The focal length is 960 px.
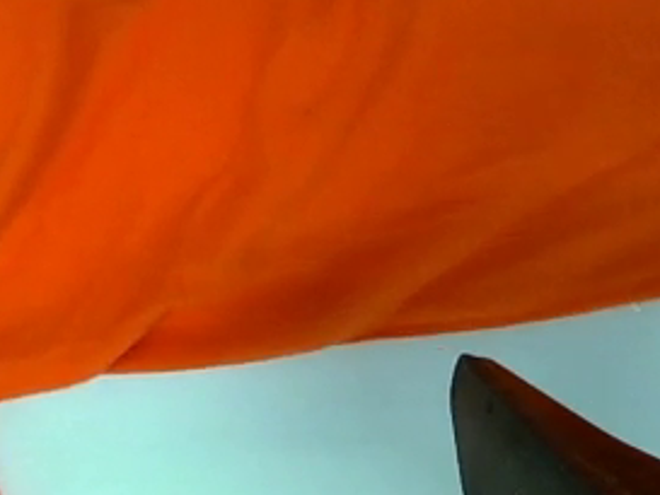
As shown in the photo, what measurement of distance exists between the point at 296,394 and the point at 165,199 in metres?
0.072

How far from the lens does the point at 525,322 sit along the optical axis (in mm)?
250

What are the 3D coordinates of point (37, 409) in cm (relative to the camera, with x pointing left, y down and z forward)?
(10.5, 5.8, 33.5)

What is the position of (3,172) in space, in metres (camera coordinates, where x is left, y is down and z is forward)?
(0.097, -0.022, 0.277)

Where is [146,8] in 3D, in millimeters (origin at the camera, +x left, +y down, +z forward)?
(47, -61, 241)

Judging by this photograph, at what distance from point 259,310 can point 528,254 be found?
0.253ft

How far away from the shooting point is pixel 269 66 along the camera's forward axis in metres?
0.236

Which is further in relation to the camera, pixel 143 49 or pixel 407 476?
pixel 407 476

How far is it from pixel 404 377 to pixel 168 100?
0.101 meters

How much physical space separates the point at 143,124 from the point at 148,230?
0.032m

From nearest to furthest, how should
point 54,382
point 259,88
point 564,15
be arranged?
point 564,15
point 259,88
point 54,382

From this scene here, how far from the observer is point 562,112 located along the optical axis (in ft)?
0.720

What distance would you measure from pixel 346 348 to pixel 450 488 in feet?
0.169

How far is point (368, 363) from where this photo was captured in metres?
0.274

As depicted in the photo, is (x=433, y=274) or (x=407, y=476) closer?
(x=433, y=274)

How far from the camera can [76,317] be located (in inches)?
11.60

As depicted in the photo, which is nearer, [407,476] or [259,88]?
[259,88]

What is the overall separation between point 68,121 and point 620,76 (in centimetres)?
14.5

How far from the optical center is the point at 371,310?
255 millimetres

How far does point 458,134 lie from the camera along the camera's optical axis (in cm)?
22.9

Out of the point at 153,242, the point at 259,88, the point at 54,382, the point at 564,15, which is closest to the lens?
the point at 564,15

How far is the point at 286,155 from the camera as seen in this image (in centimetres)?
24.5

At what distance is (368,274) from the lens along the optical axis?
252 mm
